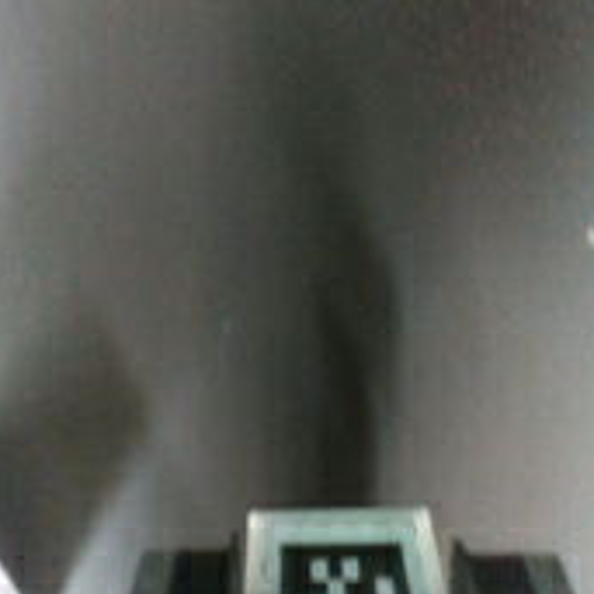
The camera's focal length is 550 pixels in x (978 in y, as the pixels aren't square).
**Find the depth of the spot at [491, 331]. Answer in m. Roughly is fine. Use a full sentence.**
Seen from the camera, the spot at [491, 331] lies at a depth of 0.09 m.

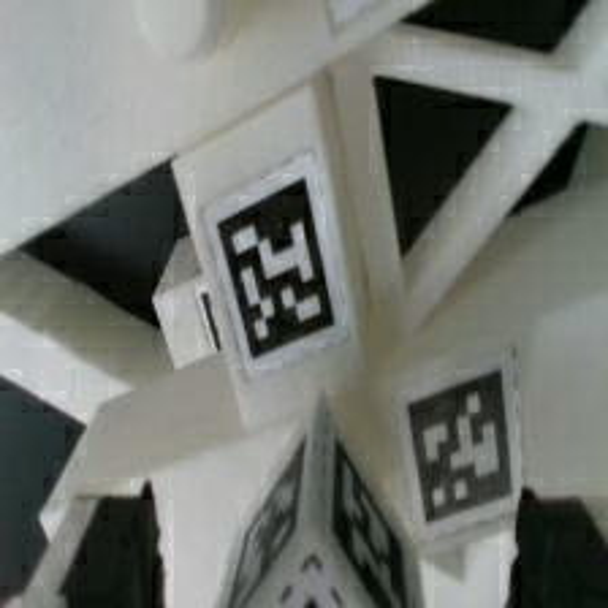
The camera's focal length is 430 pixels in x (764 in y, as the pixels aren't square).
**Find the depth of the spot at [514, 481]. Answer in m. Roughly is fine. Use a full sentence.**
Seen from the camera, the spot at [514, 481] lies at a depth of 0.10 m.

